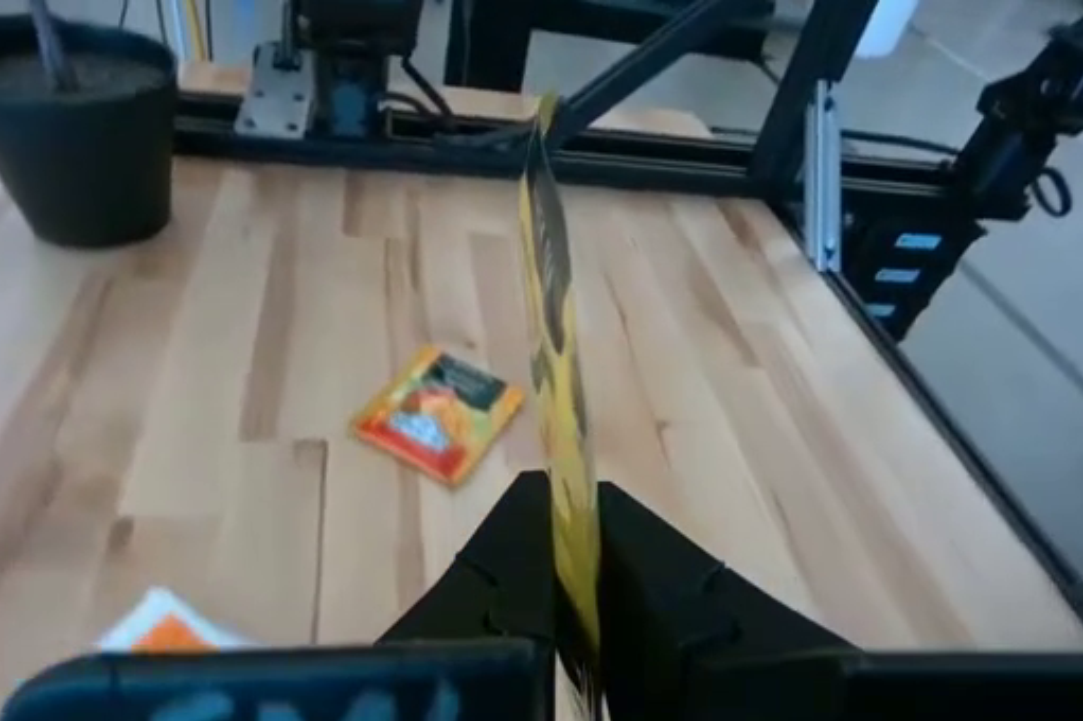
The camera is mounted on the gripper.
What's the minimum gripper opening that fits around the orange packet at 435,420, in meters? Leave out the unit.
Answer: 0.063
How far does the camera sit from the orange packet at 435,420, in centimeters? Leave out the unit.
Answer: 35.8
